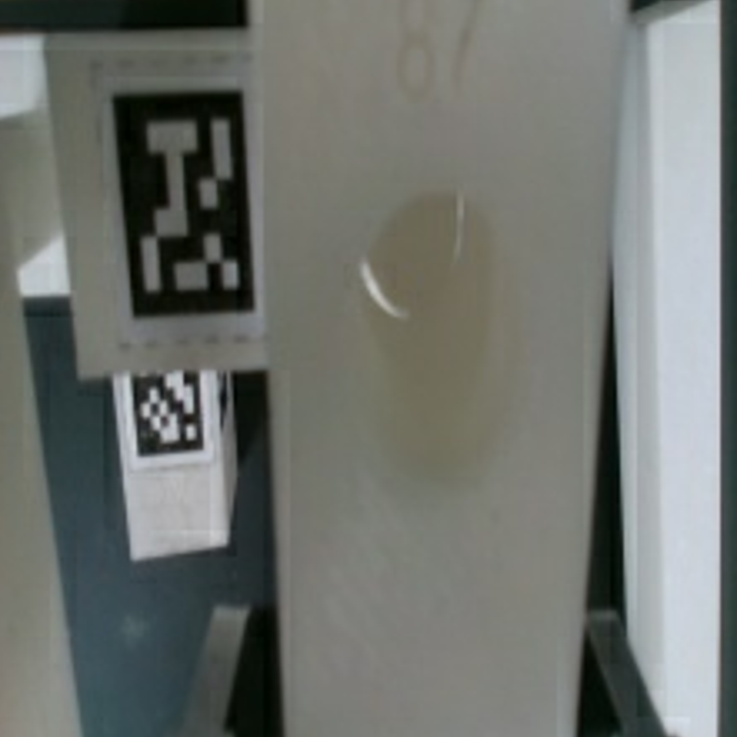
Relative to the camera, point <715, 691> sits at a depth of 7.5 inches.
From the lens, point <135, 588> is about 8.3 inches away.
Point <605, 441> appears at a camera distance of 8.0 inches.
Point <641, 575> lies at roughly 7.9 inches from the camera.
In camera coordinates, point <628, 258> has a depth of 7.1 inches.
